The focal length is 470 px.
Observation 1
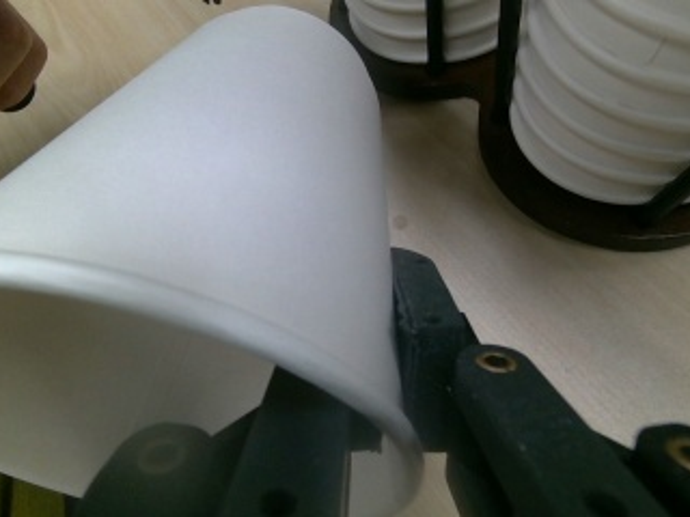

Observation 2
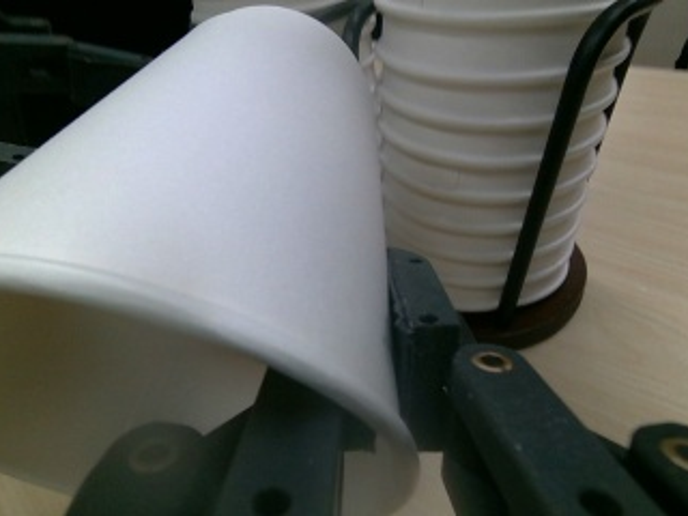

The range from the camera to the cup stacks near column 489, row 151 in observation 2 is 0.158 meters.
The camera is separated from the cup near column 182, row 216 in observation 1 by 0.054 meters.
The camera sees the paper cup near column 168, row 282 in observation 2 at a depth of 0.046 meters.
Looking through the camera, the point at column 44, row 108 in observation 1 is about 0.264 meters away.
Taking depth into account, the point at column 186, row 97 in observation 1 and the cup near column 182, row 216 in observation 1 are 0.028 meters apart.
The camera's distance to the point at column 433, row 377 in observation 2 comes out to 0.071 meters.
